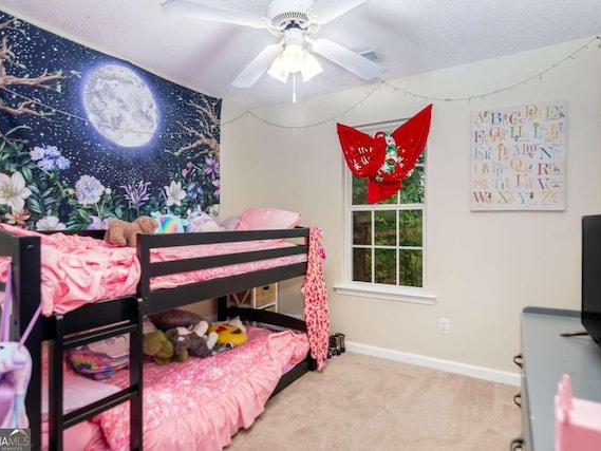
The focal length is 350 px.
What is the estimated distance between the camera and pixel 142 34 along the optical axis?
2324 millimetres

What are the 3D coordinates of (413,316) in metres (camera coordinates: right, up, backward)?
(0.95, -0.76, -2.94)

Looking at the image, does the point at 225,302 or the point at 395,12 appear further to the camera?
the point at 225,302

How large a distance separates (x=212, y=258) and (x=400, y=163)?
181cm

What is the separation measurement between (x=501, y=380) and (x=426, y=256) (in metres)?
1.05

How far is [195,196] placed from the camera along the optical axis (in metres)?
3.30

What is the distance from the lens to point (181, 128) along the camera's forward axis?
3158 millimetres

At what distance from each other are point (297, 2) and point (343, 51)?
0.42m

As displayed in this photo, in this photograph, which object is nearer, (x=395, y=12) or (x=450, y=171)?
(x=395, y=12)

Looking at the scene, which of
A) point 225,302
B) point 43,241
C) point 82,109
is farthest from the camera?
point 225,302

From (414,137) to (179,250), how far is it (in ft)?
6.72

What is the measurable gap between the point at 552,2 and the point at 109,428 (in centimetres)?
312

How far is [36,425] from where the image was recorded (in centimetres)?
121

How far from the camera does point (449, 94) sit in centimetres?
278

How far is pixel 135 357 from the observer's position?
60.9 inches

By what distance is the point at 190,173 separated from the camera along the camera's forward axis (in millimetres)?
3252

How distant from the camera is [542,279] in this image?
2.48 meters

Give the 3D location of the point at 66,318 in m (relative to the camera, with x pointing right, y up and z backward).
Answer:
(-0.89, -0.35, -1.33)

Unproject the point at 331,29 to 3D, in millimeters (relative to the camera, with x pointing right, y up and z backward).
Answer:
(195, 1254, -2232)

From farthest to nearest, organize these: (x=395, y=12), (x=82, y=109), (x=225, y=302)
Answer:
(x=225, y=302)
(x=82, y=109)
(x=395, y=12)

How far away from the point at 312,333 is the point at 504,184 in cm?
183

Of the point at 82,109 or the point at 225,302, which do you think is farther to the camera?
the point at 225,302

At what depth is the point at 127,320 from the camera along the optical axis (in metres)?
1.54
